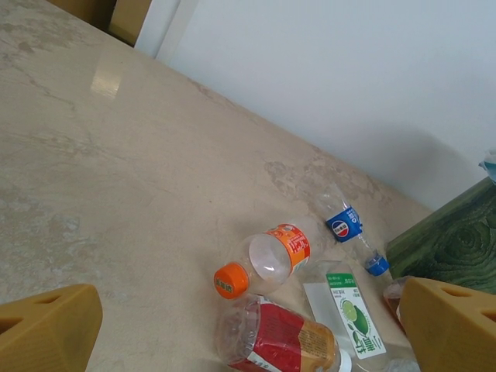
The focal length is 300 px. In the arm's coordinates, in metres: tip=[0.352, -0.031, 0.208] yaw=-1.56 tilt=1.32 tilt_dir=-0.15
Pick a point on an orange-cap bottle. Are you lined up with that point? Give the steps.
Orange-cap bottle: pixel (274, 253)
Spot straight below the gripper: below the image
Error right in the image ≈ 0.120 m
Error up in the image ≈ 0.137 m
Image right, in the arm's axes = (cos(yaw), sin(yaw)) = (cos(-1.56), sin(-1.56)) = (0.011, -1.000)
Image up, in the arm's axes = (-sin(yaw), cos(yaw)) = (1.000, 0.011)
Move = error right * image right + error up * image up = 0.120 * (0.011, -1.000) + 0.137 * (1.000, 0.011) = (0.138, -0.118) m
Goal = tip + move = (0.352, -0.031) + (0.138, -0.118) = (0.490, -0.149) m
Distance to move = sqrt(0.138^2 + (-0.118)^2) = 0.182 m
Lined up (within 0.02 m)? 0.182 >= 0.02, so no
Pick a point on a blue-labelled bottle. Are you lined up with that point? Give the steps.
Blue-labelled bottle: pixel (342, 218)
Spot straight below the gripper: below the image
Error right in the image ≈ 0.267 m
Error up in the image ≈ 0.261 m
Image right, in the arm's axes = (cos(yaw), sin(yaw)) = (cos(-1.56), sin(-1.56)) = (0.011, -1.000)
Image up, in the arm's axes = (-sin(yaw), cos(yaw)) = (1.000, 0.011)
Move = error right * image right + error up * image up = 0.267 * (0.011, -1.000) + 0.261 * (1.000, 0.011) = (0.264, -0.264) m
Goal = tip + move = (0.352, -0.031) + (0.264, -0.264) = (0.616, -0.295) m
Distance to move = sqrt(0.264^2 + (-0.264)^2) = 0.373 m
Lined up (within 0.02 m)? 0.373 >= 0.02, so no
